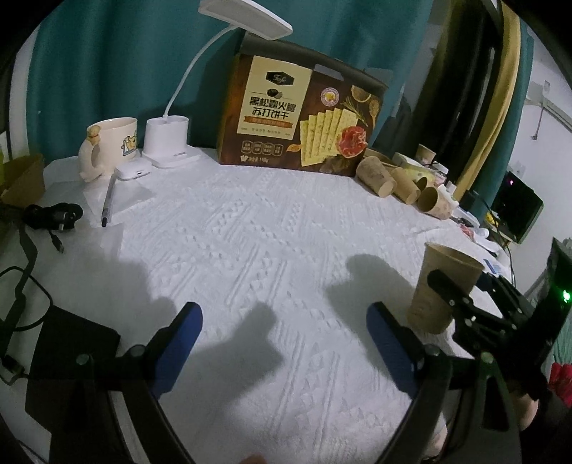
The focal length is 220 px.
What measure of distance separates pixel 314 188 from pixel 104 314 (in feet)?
1.241

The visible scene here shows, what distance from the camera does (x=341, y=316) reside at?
7.87 inches

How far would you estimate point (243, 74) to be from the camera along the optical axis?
283 mm

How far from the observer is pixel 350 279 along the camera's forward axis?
242 mm

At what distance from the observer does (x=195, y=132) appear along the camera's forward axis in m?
0.435

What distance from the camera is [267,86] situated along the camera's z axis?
0.310 m

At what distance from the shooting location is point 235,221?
0.265 metres

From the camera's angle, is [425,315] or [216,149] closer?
[425,315]

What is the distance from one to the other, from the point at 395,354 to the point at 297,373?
101 mm

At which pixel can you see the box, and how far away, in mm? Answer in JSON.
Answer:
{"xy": [304, 114], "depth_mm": 367}

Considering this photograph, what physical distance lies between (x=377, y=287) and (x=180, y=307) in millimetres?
213

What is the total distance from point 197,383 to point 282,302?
0.104m

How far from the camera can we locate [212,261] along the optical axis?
0.683ft

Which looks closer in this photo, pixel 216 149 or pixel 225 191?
pixel 225 191

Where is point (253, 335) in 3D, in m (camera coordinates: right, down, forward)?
(-0.025, 0.074, 0.164)

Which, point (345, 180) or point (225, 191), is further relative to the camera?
point (345, 180)

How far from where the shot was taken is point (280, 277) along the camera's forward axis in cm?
21.8

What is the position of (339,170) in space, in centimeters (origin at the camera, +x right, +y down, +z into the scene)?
(12.9, -17.0, 48.7)
